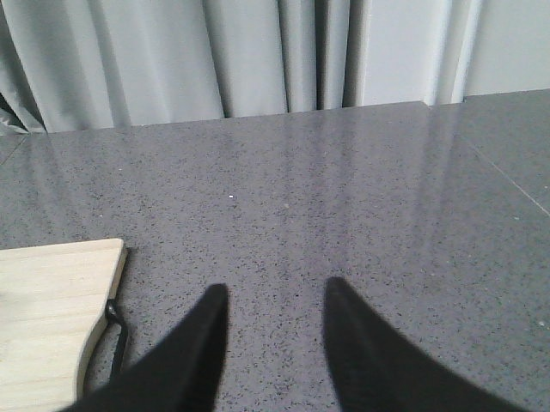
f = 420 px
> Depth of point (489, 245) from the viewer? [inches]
~17.0 in
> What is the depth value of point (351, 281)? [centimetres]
~39.9 cm
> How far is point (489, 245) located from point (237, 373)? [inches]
~11.1 in
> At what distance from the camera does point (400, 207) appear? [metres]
~0.494 m
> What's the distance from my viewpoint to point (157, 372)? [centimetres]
~7.3 cm
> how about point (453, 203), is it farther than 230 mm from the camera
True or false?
true
